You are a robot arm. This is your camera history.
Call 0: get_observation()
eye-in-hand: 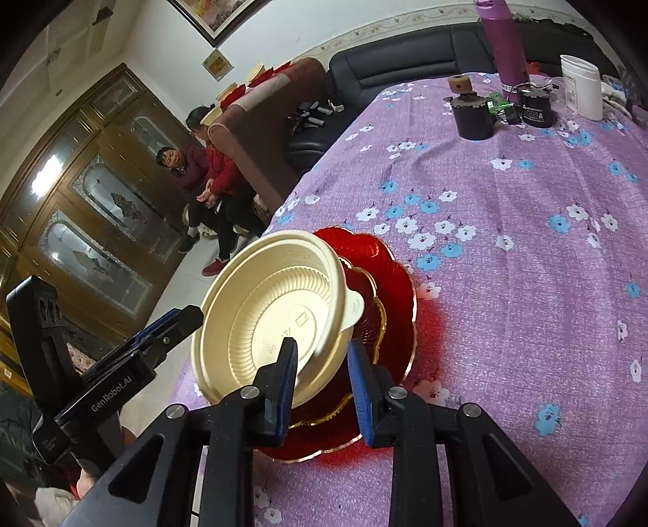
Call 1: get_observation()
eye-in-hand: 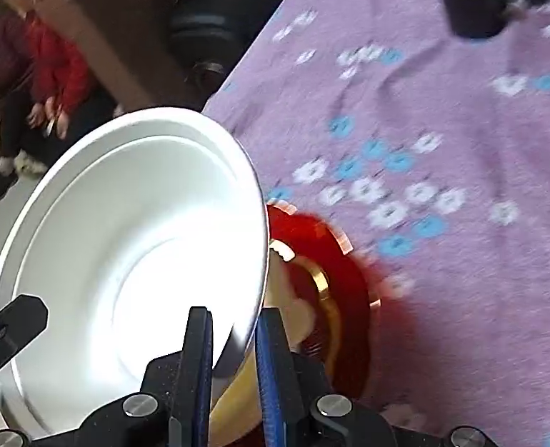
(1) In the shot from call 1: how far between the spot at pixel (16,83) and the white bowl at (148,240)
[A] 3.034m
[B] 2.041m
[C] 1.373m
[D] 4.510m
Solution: B
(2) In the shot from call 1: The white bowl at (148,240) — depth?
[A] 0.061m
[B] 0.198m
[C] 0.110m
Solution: B
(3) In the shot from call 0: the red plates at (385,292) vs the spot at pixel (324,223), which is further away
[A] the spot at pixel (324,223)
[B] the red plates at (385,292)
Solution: A
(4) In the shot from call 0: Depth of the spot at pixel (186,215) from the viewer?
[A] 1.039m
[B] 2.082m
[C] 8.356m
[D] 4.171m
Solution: B
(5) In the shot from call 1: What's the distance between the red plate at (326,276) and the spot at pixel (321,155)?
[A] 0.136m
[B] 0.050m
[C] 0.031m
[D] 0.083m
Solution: A
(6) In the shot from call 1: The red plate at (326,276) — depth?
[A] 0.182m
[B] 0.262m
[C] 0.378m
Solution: B
